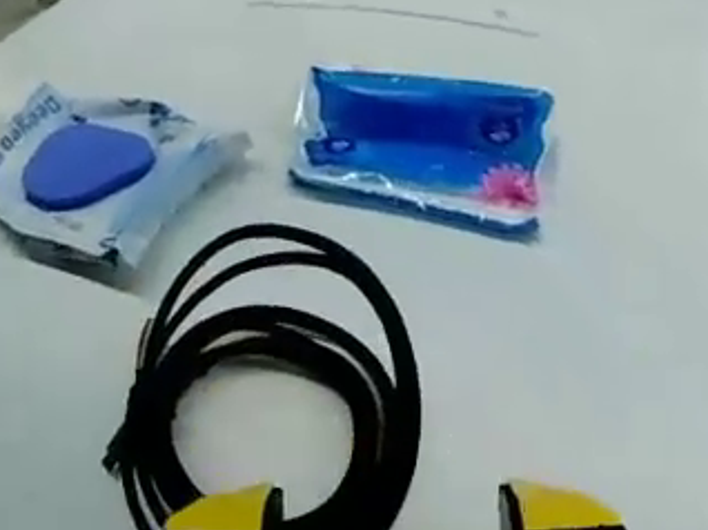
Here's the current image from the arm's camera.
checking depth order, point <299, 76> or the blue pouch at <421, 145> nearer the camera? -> The blue pouch at <421, 145>.
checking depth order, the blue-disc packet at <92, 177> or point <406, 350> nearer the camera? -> Point <406, 350>.
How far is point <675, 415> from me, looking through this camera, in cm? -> 15.4 cm.
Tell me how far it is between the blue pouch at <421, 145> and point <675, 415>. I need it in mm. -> 184 mm.
